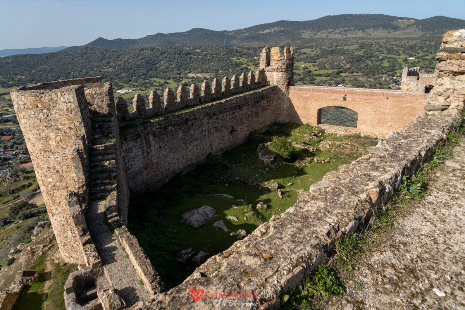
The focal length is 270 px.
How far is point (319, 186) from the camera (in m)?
3.828
